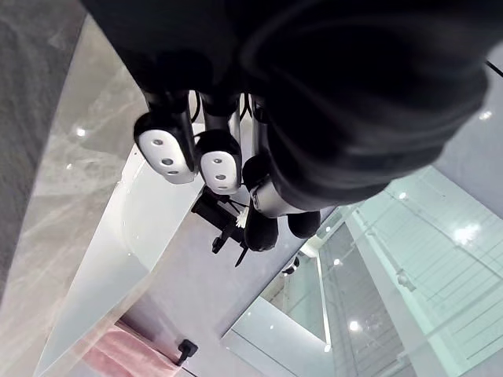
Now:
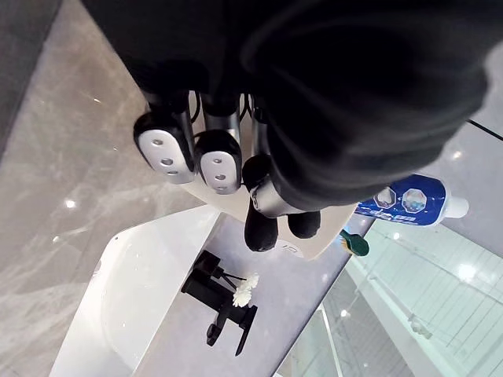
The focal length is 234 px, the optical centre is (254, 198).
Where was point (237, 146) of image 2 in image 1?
on the gripper
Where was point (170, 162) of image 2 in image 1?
on the gripper
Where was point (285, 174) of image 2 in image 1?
on the gripper
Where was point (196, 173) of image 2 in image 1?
on the gripper
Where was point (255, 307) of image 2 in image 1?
hidden
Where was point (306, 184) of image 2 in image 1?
on the gripper
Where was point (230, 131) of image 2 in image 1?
on the gripper
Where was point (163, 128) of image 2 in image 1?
on the gripper
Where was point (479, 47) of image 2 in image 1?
on the gripper
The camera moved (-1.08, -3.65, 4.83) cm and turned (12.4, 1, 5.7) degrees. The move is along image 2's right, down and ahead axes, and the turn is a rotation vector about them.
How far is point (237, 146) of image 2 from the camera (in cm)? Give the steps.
Match in image 1: it moves with the camera, so can't triangulate
Depth by eye ≈ 9.7 cm
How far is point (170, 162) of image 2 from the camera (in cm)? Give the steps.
Match in image 1: it moves with the camera, so can't triangulate
Depth by eye ≈ 10.2 cm
